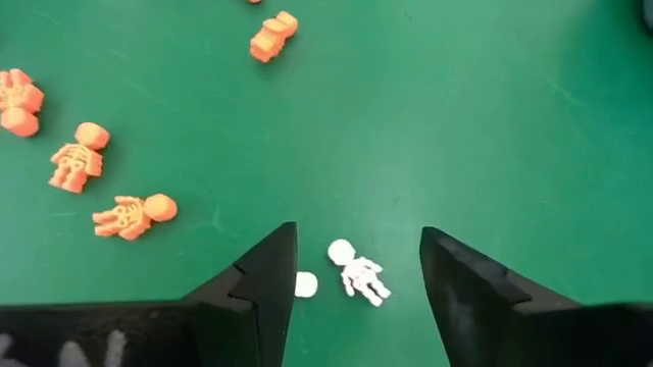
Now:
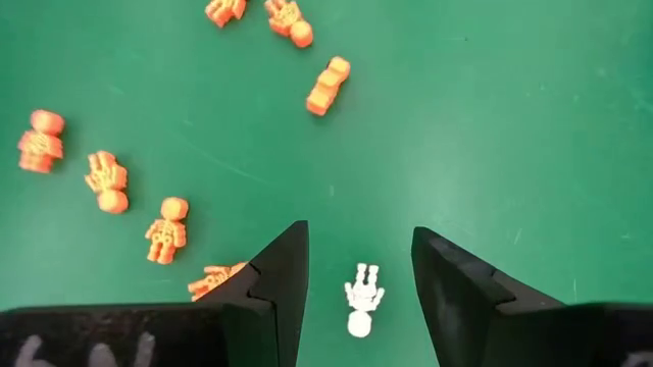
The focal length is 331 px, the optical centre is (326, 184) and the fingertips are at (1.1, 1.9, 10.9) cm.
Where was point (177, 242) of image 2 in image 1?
[89, 168]
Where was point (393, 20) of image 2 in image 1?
out of view
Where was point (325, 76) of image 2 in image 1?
[272, 23]
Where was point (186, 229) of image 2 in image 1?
[103, 161]
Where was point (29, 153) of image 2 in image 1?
out of view
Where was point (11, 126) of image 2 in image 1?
out of view
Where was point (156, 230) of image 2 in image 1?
[65, 154]
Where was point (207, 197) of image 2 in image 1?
[132, 129]
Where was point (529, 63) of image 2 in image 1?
[462, 44]
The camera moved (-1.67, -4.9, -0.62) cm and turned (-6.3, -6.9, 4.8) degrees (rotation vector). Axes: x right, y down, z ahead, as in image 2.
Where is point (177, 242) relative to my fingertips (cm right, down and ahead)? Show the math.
Same point in image 1: (89, 168)
Lens distortion: small
With the camera's turn undone = (89, 168) rotated by (6.3, 6.9, -4.8) degrees = (141, 151)
Disparity in y = 151 - 242 = -91 px
Pixels from centre = 151 - 184 = -33 px
Depth = (focal length * move down - pixels from centre * move ahead) / disparity = (331 * (-4.9) - (-33) * (-0.62)) / (-91) = (-1621.9 - 20.46) / (-91) = -1642.36 / (-91) = 18.0 cm
Right of the camera = (x - centre x) * depth / focal length = (177 - 326) * 18.0 / 331 = -8.1 cm
Down from the camera = (y - centre y) * depth / focal length = (242 - 184) * 18.0 / 331 = 3.2 cm
Offset = (right, down, depth) - fingertips = (-8.1, 3.2, 18.0) - (1.1, 1.9, 10.9) = (-9.2, 1.3, 7.1) cm
Between the fingers? no
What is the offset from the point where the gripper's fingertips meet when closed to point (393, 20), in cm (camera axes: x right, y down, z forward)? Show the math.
Same point in image 1: out of view, so can't triangulate
Depth by eye ≈ 20.1 cm
Right of the camera = (x - centre x) * depth / focal length = (393 - 326) * 20.1 / 331 = 4.1 cm
Down from the camera = (y - centre y) * depth / focal length = (20 - 184) * 20.1 / 331 = -10.0 cm
Offset = (right, down, depth) - fingertips = (4.1, -10.0, 20.1) - (1.1, 1.9, 10.9) = (3.0, -11.9, 9.2) cm
Between the fingers? no
